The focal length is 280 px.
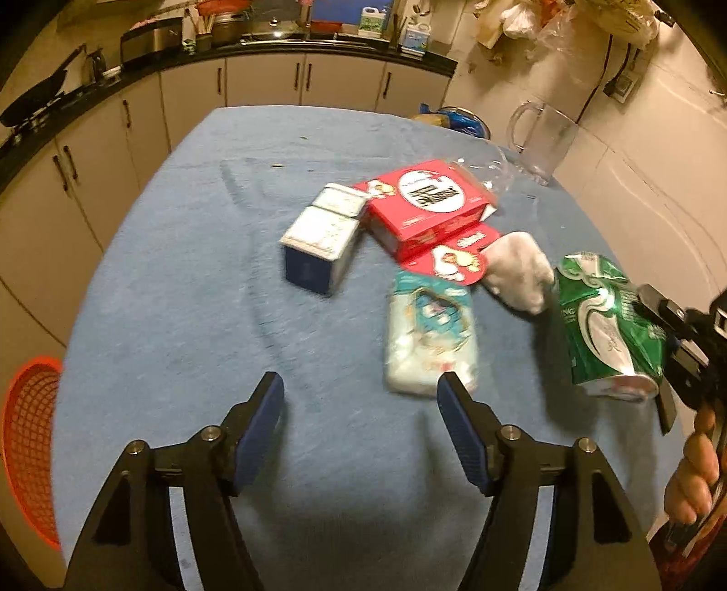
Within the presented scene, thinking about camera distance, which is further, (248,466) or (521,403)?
(521,403)

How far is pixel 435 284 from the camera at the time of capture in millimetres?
180

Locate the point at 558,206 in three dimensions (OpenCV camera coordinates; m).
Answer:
(0.332, -0.154, 0.377)

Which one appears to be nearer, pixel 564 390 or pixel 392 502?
pixel 392 502

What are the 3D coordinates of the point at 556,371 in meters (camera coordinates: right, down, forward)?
(0.153, 0.059, 0.177)

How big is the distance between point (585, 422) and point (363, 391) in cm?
18.5

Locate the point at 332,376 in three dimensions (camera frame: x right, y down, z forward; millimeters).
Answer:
(-17, 44, 149)

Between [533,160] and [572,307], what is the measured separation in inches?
15.87

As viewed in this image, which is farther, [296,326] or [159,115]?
[159,115]

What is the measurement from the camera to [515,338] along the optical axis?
7.45 inches

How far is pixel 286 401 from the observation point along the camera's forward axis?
135 mm

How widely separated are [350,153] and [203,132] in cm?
21.9

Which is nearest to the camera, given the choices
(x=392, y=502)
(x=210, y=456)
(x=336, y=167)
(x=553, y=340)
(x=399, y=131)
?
(x=210, y=456)

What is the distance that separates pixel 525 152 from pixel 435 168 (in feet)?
1.045

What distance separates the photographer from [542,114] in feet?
1.108

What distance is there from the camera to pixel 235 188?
231 millimetres

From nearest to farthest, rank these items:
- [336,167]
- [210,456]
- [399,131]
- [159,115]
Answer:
[210,456], [336,167], [399,131], [159,115]

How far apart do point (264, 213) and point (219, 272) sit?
69 millimetres

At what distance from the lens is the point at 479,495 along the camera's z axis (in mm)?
118

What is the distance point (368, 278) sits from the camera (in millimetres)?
195

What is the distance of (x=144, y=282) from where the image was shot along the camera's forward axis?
0.155 m

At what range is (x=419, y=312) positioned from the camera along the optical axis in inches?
6.51

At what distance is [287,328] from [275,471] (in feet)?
0.270
